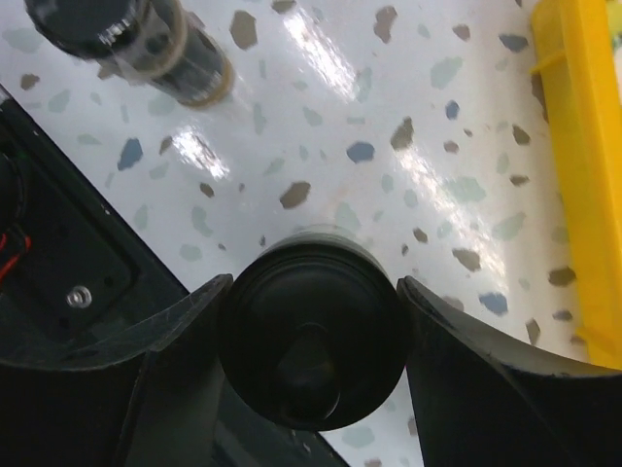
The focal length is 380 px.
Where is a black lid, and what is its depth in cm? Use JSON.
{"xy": [312, 318], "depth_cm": 11.3}
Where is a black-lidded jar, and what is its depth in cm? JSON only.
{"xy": [146, 41], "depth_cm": 12.9}
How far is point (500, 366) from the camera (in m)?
0.07
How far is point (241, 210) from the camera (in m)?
0.23
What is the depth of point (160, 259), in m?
0.23
